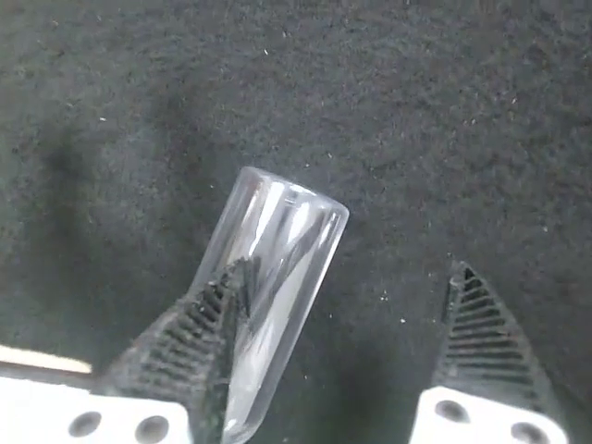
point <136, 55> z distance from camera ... 16.7 centimeters
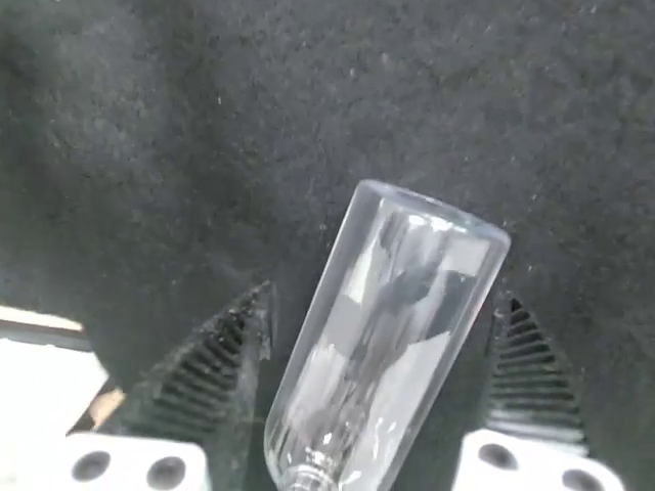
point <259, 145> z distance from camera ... 14.0 centimeters
